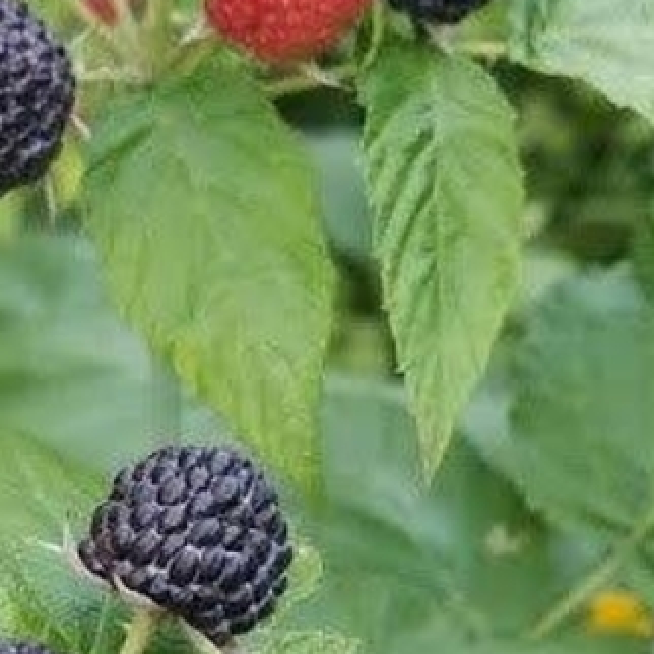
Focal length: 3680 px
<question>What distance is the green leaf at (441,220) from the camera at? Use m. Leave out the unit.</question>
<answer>0.255</answer>
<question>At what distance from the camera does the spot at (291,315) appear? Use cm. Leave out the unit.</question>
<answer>25.7</answer>
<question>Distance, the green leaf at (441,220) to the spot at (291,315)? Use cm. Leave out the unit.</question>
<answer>1.2</answer>
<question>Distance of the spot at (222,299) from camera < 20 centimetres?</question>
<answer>No.</answer>
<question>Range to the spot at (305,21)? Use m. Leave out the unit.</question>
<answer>0.256</answer>
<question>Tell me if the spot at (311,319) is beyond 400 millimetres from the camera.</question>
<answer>No.</answer>
